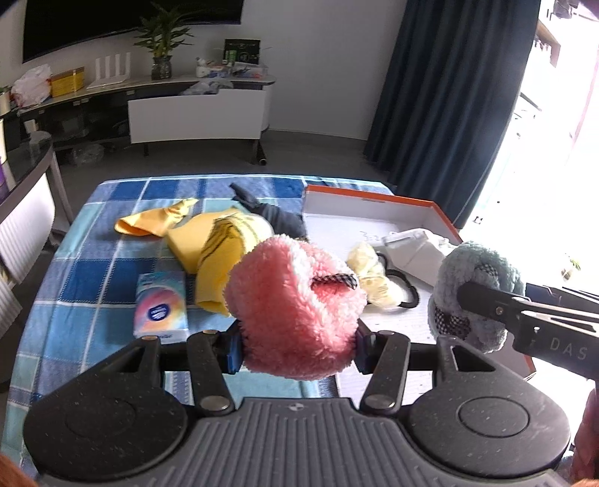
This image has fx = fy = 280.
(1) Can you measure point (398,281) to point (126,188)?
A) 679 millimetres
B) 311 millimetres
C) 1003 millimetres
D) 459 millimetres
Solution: D)
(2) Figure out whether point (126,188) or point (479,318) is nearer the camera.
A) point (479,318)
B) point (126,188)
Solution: A)
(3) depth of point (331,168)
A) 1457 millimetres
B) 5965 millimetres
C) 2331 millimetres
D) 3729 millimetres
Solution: A)
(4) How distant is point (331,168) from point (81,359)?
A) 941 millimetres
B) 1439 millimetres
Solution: B)
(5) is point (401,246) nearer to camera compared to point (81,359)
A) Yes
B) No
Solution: B)
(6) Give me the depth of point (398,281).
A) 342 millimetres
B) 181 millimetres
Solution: A)
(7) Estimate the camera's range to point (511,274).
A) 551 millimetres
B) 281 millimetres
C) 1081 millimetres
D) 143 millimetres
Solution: D)
